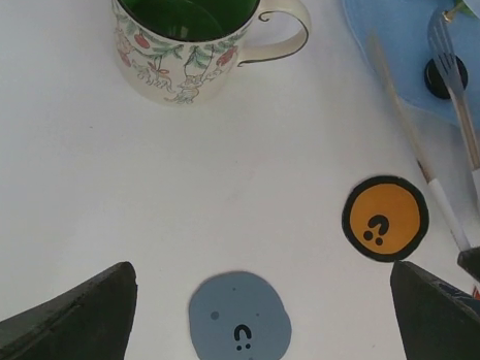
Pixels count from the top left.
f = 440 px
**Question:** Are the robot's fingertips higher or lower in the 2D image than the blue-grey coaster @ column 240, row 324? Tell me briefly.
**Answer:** In the 2D image, the robot's fingertips appear higher than the blue-grey coaster @ column 240, row 324.

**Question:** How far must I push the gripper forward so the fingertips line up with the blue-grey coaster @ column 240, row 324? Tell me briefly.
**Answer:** Around 0.09 metres to go.

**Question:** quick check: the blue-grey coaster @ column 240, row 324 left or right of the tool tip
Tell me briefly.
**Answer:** Left, no doubt.

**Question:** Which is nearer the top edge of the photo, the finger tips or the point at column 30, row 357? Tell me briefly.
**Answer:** The finger tips are closer to the top edge than the point at column 30, row 357.

